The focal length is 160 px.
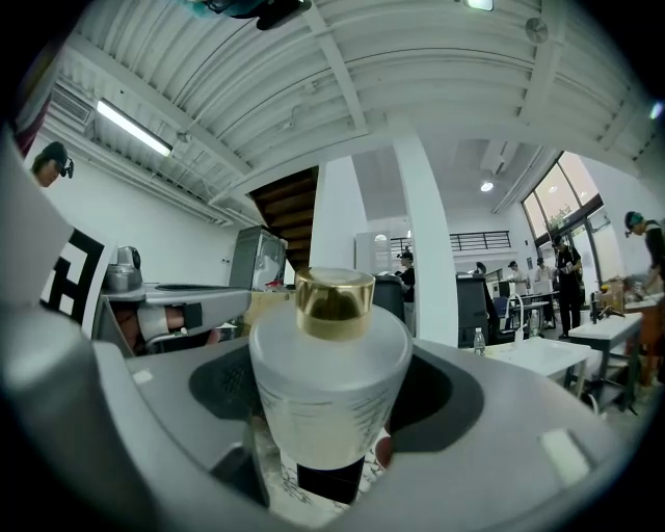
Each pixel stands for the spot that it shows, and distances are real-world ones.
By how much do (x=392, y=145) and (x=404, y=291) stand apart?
4.592 feet

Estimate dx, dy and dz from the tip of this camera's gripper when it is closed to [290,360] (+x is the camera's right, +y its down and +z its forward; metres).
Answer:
(-0.008, -0.018, -0.056)

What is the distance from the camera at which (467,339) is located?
0.897 m

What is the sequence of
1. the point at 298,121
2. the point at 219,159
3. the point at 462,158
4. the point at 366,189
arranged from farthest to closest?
1. the point at 366,189
2. the point at 462,158
3. the point at 219,159
4. the point at 298,121

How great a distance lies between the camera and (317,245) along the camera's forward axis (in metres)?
1.395

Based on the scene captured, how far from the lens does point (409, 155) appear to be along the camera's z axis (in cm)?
98.5

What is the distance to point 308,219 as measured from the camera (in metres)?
2.402

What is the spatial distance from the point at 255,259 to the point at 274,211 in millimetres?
1093

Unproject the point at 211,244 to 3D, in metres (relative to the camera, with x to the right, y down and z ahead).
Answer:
(-2.552, -0.378, 2.850)

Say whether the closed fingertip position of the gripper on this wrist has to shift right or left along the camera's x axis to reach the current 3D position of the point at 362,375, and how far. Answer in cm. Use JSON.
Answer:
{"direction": "right", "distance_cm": 1.7}

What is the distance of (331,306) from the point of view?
2.13 inches

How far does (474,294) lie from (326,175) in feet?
5.872

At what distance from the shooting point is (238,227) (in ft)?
10.827

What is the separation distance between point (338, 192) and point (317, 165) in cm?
42.9

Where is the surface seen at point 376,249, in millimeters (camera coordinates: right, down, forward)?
(631, -185, 2241)

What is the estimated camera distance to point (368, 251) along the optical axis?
7.460ft

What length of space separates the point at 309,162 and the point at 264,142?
0.635 metres

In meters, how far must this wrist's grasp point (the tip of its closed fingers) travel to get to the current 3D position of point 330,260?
1.468

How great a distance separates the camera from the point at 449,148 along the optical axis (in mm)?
3029

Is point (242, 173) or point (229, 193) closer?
point (242, 173)

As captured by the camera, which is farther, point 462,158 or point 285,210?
point 462,158

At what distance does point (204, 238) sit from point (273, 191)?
1917 mm

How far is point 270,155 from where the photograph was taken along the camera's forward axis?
174.0 cm

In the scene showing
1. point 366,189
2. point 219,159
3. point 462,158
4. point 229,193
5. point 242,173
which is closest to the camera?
point 219,159

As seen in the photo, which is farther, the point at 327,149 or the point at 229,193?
the point at 229,193

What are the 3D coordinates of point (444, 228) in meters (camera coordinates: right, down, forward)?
(0.643, -0.200, 0.799)

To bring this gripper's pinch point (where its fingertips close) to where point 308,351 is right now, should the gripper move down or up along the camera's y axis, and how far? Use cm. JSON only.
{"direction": "up", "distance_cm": 2.0}
